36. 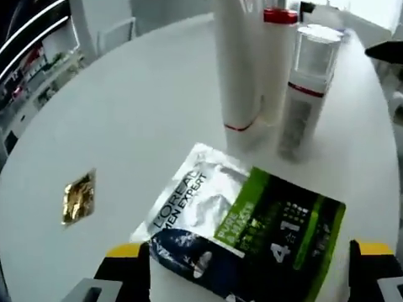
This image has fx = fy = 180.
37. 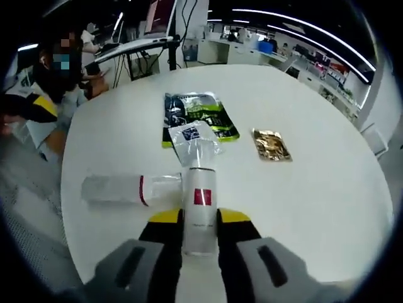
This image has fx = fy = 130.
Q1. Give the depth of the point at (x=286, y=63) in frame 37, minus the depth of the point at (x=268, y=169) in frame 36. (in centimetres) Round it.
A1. 116

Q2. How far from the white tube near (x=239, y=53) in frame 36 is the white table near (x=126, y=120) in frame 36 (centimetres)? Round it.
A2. 22

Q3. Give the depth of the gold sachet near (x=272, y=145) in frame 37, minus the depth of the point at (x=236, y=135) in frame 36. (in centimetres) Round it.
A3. 3

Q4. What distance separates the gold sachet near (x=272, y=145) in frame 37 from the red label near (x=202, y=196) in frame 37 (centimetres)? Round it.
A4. 15

